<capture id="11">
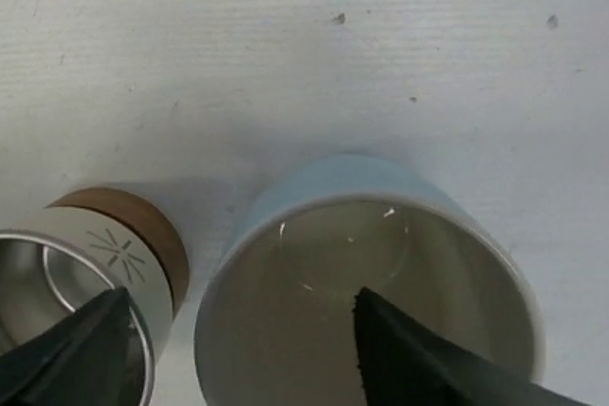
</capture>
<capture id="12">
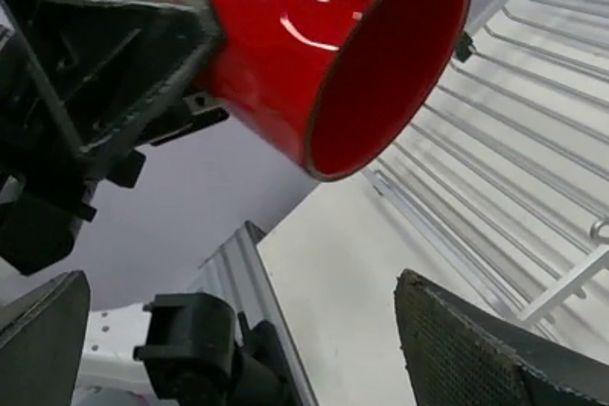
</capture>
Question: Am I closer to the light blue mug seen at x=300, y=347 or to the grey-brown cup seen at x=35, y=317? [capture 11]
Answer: The light blue mug

